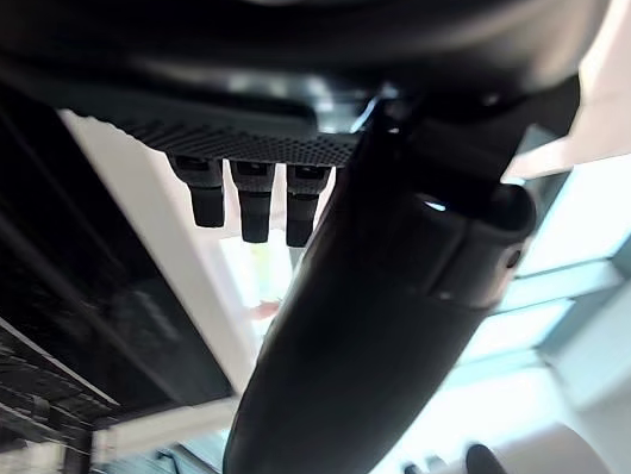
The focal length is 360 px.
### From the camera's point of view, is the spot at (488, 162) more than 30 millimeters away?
yes

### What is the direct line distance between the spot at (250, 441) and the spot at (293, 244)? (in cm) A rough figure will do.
About 9 centimeters, straight-line.

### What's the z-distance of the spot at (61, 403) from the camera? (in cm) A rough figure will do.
Close to 57 centimeters.

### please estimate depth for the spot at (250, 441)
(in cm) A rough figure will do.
Approximately 9 centimeters.

